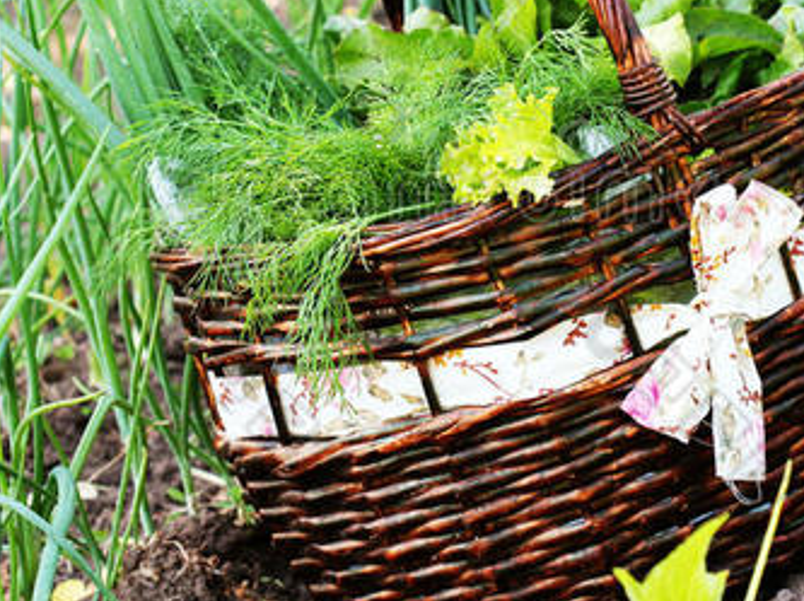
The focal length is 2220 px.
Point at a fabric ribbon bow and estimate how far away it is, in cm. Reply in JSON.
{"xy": [720, 329], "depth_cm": 104.5}
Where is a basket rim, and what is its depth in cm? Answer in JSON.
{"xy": [498, 211], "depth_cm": 100.8}
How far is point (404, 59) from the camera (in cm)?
114.5
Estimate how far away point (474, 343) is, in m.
1.04
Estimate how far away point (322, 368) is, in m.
1.05
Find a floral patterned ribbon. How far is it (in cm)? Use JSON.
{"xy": [607, 327], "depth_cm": 105.0}
